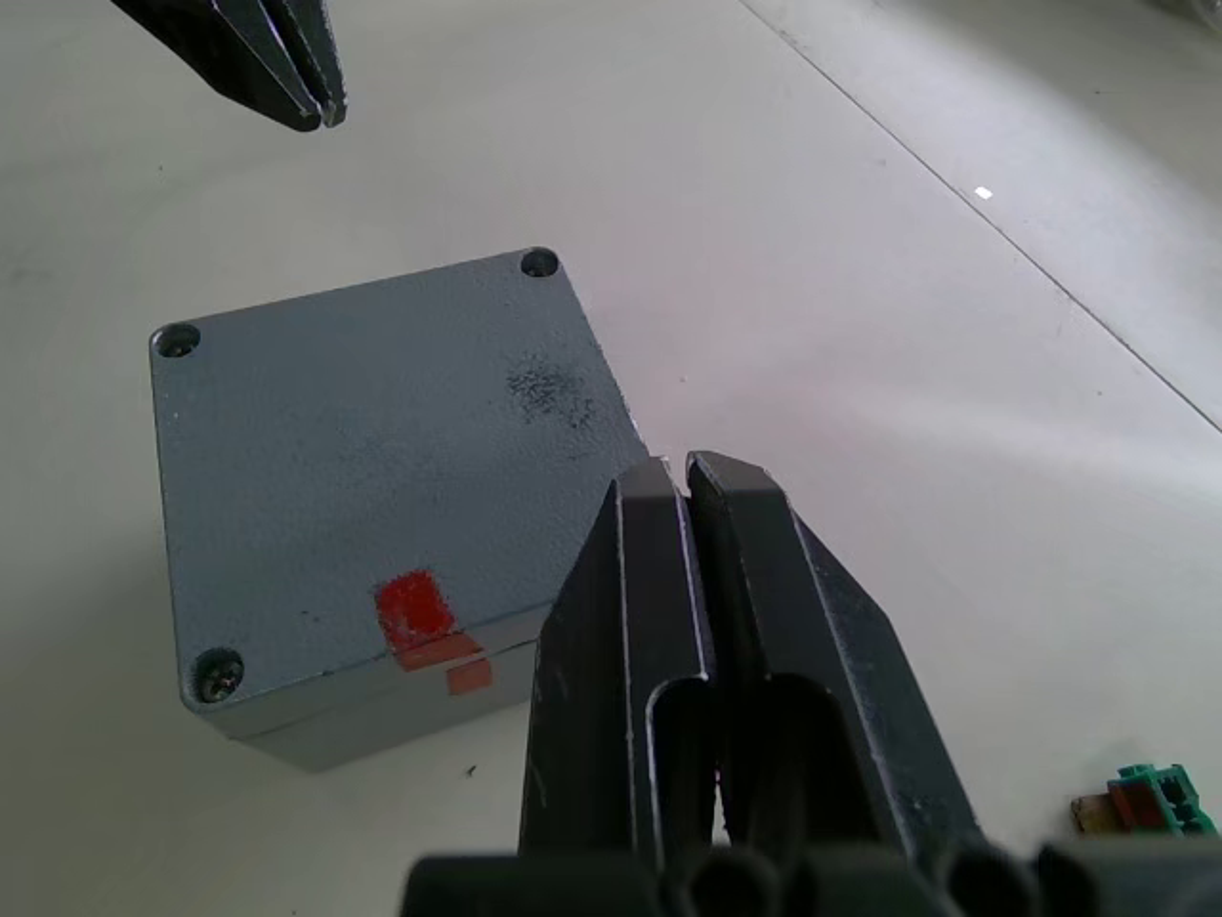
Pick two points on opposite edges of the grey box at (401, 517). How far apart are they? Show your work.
True size ≈ 8.5 cm
Edge pixels: (354, 288), (445, 723)
Apparent size = √((445 - 354)² + (723 - 288)²) = 444 px
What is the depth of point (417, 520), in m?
0.117
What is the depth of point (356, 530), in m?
0.116
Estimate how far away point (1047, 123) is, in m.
0.278
